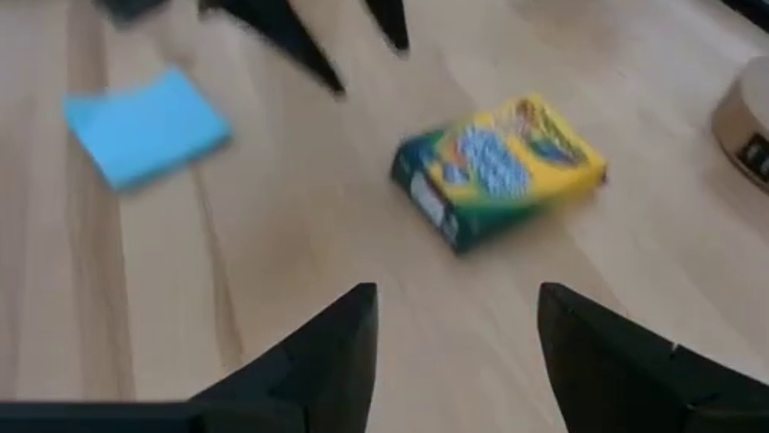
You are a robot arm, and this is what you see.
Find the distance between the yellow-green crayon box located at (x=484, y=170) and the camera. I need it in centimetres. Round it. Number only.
27

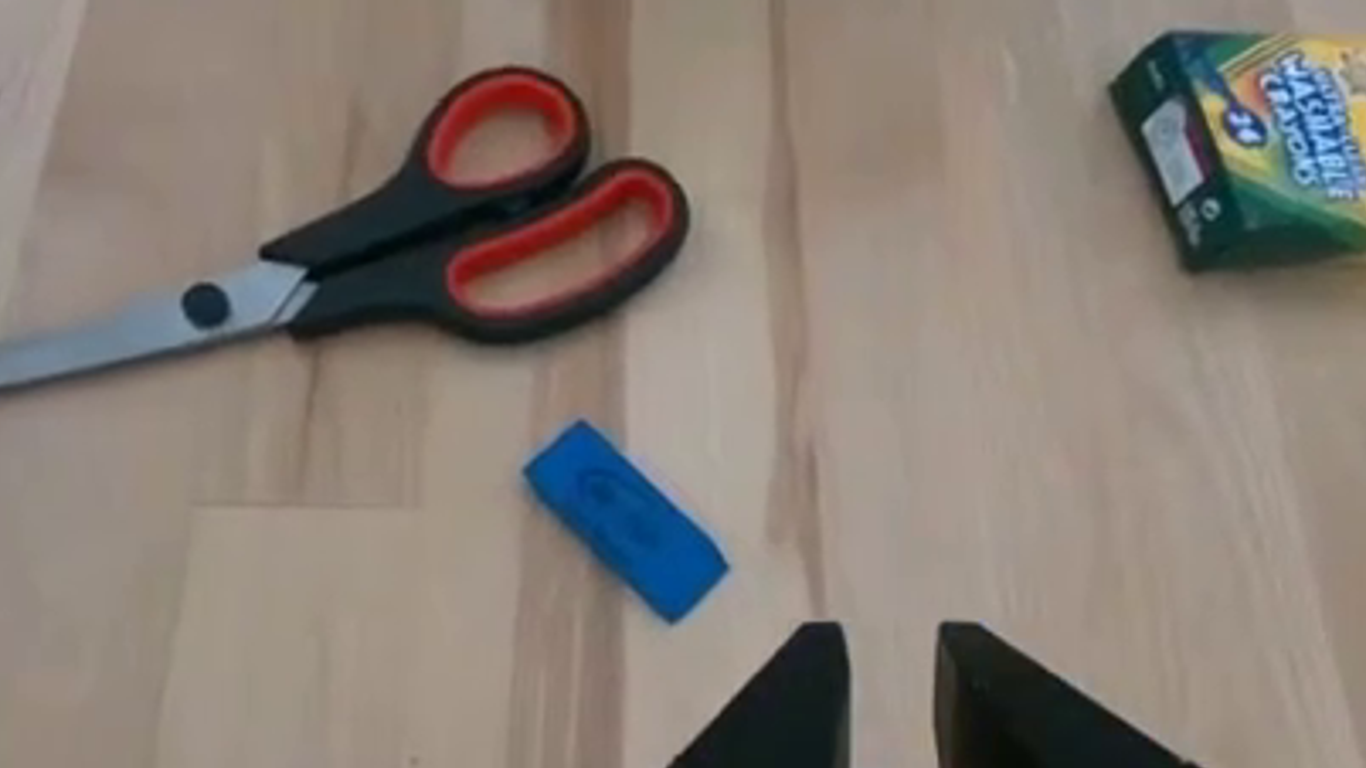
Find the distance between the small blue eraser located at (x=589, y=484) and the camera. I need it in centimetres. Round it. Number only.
25

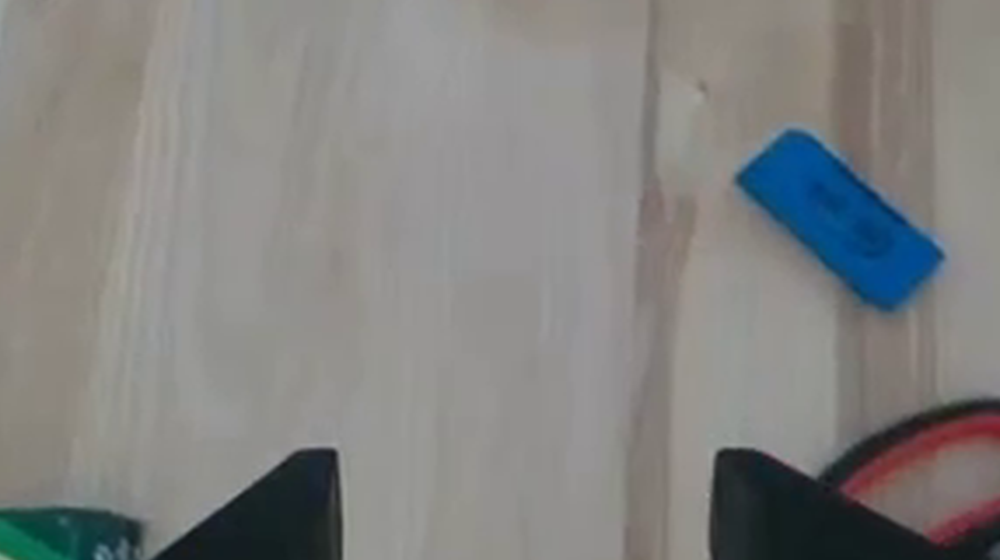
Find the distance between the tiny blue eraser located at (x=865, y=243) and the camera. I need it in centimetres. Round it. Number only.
27

